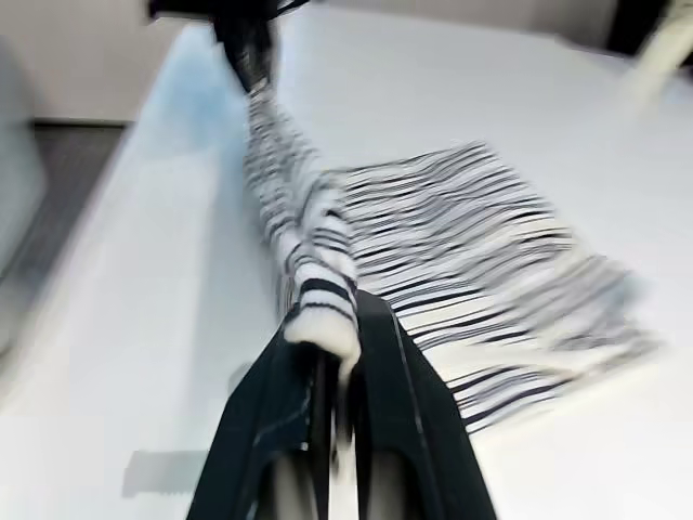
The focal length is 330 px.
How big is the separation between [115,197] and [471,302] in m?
0.29

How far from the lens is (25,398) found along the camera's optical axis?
167mm

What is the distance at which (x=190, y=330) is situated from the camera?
20.1cm

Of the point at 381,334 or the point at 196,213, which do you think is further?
the point at 196,213

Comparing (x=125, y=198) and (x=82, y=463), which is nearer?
(x=82, y=463)

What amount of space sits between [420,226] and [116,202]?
0.820 ft

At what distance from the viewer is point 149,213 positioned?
263 mm

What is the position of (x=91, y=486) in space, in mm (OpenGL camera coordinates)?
(-114, -94, -147)

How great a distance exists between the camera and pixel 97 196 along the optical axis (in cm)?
26.9

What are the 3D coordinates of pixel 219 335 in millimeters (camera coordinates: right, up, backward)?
(-76, -34, -201)

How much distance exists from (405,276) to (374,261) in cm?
2.6

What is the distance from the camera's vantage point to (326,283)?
0.231 feet

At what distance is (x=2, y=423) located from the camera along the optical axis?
0.16m

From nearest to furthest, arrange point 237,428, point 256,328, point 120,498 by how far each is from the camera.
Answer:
point 237,428
point 120,498
point 256,328

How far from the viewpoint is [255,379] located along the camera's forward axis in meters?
0.06

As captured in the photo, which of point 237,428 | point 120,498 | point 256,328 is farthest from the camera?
point 256,328

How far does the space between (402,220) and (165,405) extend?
213 millimetres

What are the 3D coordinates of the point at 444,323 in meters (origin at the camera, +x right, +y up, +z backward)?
(0.066, -0.029, -0.215)

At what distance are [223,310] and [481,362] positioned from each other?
0.542ft

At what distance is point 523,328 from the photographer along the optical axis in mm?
220

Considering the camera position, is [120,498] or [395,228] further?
[395,228]

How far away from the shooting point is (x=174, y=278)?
8.85 inches
